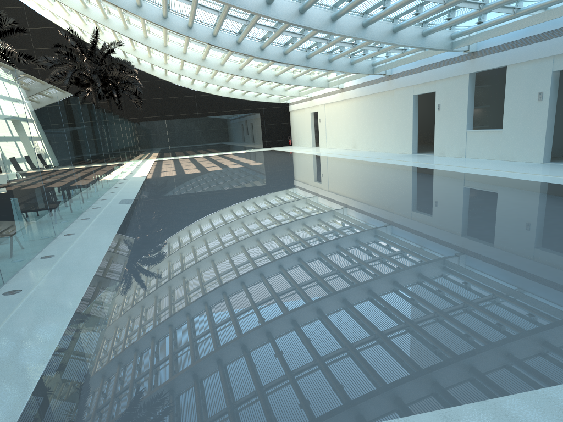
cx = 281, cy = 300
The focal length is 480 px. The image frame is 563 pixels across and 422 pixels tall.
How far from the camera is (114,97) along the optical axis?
30.5 meters

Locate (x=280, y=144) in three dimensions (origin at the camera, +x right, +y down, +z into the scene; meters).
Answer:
(-0.11, -12.55, 38.70)

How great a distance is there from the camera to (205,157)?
32.9 metres

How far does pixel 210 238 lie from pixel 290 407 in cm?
500

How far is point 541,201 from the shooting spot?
8070 mm

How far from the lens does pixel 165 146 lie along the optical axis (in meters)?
35.6

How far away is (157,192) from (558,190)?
10345mm

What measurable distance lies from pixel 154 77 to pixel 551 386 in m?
38.2

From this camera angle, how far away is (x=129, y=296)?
4.97m

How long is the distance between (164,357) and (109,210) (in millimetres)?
8593

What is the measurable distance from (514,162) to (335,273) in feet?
36.0

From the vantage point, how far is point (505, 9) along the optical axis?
465 inches

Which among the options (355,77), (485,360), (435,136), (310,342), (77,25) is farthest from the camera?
(77,25)

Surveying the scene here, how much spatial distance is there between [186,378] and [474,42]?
14427 mm

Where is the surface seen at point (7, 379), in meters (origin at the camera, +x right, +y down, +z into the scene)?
(-1.92, 0.56, 3.36)

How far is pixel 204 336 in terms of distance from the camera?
3.84 m

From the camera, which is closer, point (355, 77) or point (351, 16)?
point (351, 16)

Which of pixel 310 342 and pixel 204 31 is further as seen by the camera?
pixel 204 31

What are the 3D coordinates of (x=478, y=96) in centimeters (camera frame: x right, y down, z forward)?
(710, -735, 1732)

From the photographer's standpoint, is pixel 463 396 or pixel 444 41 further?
pixel 444 41

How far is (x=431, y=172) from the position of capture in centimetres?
1345

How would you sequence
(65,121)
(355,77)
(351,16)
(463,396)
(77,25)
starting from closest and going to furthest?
(463,396) < (65,121) < (351,16) < (355,77) < (77,25)

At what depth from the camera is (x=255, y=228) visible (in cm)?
781
